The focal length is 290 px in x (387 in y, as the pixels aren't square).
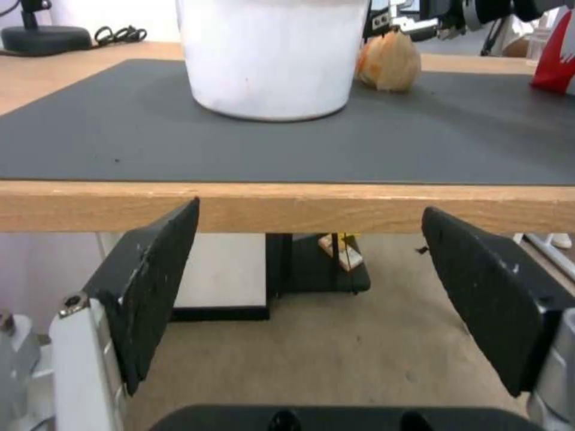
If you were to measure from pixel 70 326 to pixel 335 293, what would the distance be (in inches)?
49.46

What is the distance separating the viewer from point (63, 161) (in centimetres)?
22.2

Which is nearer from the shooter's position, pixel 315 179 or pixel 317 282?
pixel 315 179

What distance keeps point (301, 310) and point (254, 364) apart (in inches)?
10.57

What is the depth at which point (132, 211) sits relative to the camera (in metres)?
0.21

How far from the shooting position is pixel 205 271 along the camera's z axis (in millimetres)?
1082

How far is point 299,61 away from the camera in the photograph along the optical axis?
0.898 feet

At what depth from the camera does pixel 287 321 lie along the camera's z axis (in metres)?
1.16

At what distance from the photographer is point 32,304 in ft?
3.45

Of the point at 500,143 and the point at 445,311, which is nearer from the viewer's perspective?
the point at 500,143

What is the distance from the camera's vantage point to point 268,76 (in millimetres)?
275

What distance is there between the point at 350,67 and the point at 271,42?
4.04 inches

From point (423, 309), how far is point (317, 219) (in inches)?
47.07

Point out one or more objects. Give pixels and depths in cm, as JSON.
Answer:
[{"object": "bowl", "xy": [269, 56], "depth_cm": 26.5}]

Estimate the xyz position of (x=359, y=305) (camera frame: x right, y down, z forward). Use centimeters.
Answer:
(30.6, 28.0, 123.2)

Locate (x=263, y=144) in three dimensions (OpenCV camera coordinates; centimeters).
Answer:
(-2.1, -4.9, 26.2)

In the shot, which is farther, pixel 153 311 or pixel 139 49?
pixel 139 49

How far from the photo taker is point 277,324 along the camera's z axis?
3.769ft
